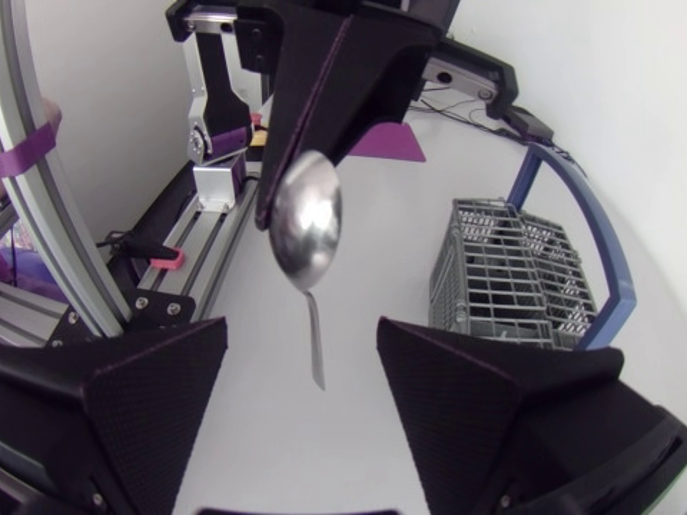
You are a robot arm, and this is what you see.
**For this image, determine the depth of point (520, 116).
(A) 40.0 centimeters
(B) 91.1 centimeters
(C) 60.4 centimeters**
(B)

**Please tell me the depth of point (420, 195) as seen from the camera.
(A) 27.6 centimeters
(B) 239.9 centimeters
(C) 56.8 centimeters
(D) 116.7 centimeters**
(C)

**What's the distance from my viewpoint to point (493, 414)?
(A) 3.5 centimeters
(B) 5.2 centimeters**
(B)

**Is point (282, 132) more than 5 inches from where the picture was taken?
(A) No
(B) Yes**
(A)

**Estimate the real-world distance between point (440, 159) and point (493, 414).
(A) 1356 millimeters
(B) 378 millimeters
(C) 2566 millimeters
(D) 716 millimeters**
(D)

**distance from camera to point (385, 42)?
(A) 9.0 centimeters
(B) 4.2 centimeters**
(A)

